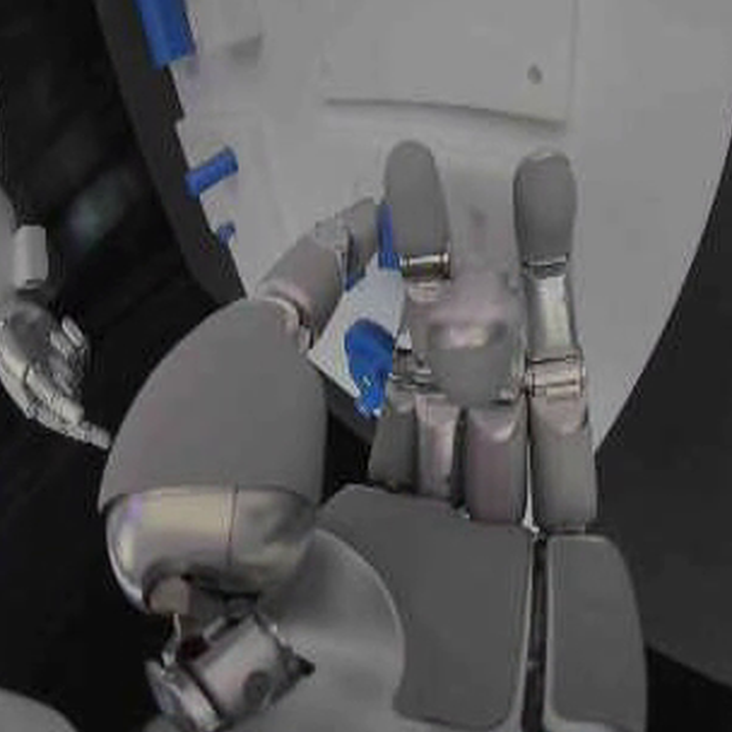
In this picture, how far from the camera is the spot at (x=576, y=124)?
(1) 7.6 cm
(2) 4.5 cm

1

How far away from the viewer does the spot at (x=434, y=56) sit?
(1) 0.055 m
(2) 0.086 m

2

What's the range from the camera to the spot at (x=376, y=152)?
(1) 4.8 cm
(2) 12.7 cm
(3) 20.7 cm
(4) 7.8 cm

2

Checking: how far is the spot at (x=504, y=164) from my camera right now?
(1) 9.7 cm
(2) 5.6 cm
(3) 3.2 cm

1

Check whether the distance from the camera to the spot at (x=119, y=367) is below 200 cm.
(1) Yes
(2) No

1

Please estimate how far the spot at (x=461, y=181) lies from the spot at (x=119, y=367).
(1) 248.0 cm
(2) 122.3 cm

2

